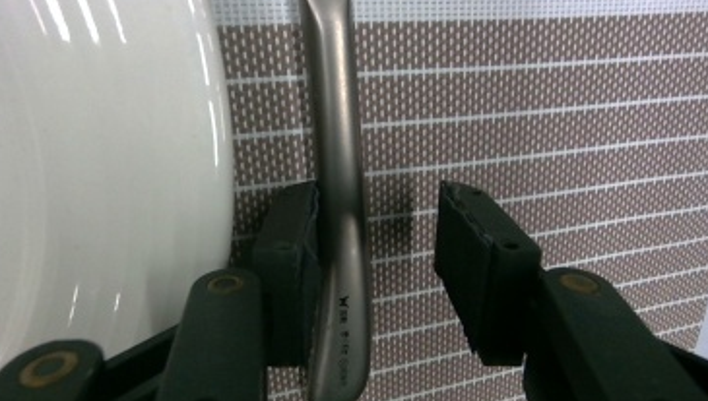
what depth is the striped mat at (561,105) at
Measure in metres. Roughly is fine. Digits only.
0.12
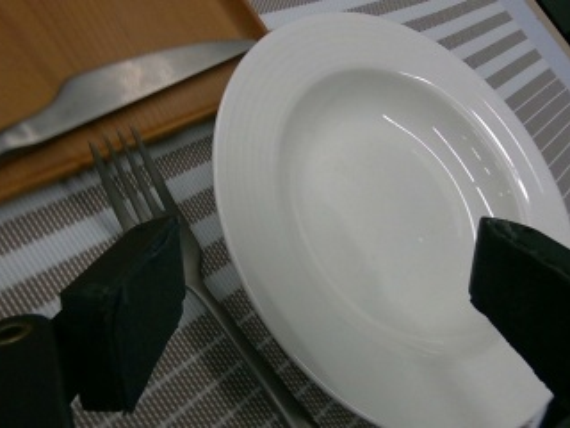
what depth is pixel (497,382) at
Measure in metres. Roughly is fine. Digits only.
0.16
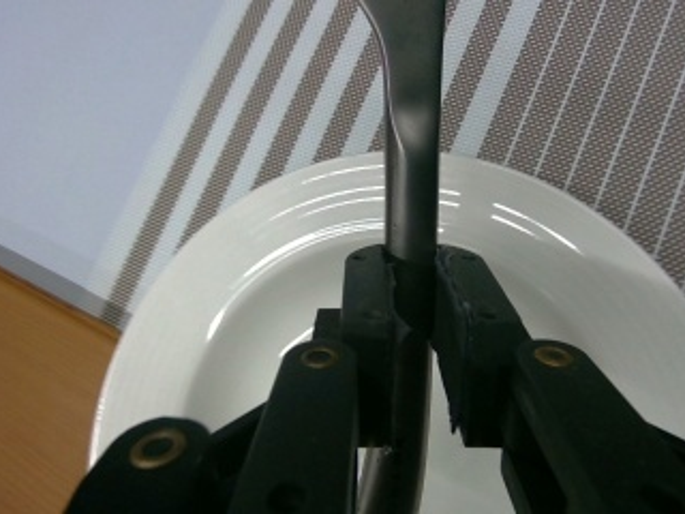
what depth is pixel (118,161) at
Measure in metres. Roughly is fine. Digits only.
0.23
